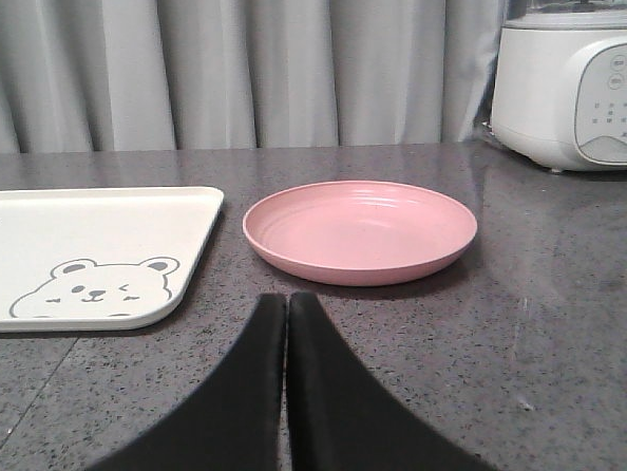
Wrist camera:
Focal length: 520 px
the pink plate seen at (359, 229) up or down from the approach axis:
down
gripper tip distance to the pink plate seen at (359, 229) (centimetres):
37.2
